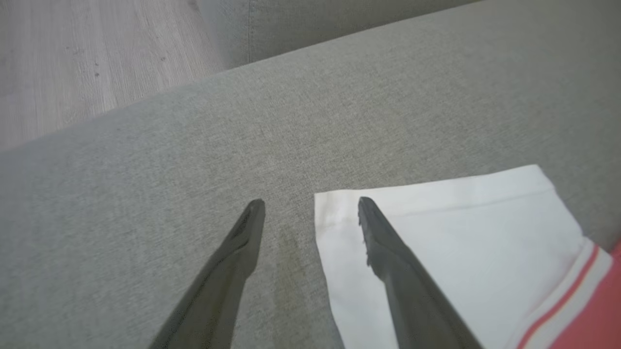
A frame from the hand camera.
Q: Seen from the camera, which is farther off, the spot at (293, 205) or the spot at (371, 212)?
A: The spot at (293, 205), it's more distant.
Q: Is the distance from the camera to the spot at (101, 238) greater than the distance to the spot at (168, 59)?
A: no
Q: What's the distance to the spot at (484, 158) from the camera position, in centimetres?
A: 14.0 centimeters or so.
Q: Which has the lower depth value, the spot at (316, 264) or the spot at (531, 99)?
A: The spot at (316, 264) is nearer the lens.
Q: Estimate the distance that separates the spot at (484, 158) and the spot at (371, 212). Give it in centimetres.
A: Close to 9.8 centimeters.
